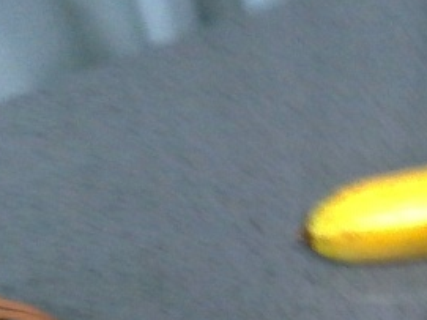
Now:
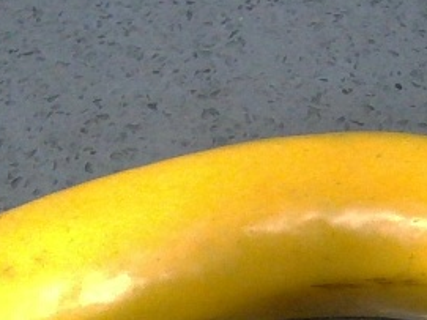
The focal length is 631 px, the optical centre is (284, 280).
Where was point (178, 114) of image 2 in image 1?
out of view
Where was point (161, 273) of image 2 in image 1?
out of view
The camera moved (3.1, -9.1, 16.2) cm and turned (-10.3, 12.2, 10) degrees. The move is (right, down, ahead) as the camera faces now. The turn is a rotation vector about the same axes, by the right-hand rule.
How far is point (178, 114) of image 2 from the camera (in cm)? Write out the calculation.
In image 1: out of view, so can't triangulate
Depth by eye: about 17.8 cm
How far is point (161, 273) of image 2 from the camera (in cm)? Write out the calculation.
In image 1: out of view, so can't triangulate
Depth by eye: about 12.1 cm
